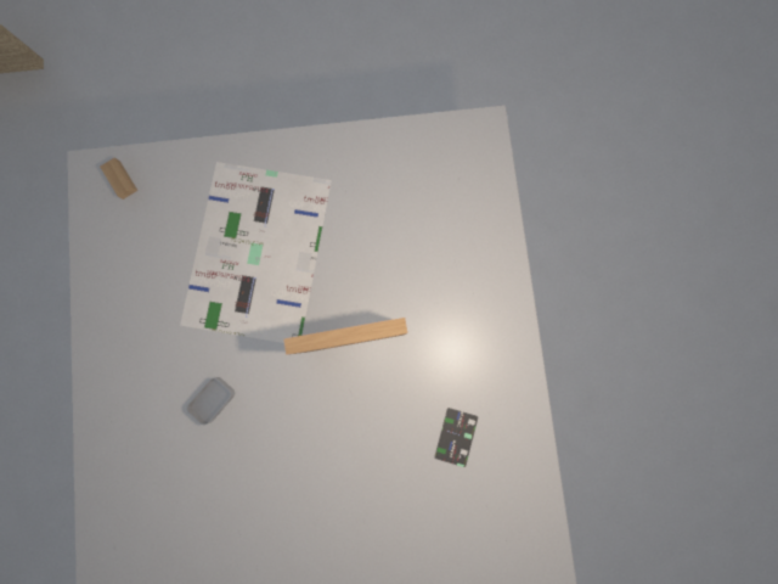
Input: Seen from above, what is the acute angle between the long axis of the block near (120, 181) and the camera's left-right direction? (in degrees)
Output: approximately 57 deg
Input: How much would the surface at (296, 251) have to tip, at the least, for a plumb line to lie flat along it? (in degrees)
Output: approximately 90 deg
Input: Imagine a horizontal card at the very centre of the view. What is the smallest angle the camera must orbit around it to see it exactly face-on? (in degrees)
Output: approximately 7 deg
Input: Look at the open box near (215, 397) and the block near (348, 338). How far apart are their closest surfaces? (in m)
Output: approximately 0.138m
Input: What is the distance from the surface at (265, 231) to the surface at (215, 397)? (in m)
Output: approximately 0.294m
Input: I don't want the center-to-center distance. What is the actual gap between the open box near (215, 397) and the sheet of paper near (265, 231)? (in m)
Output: approximately 0.075m
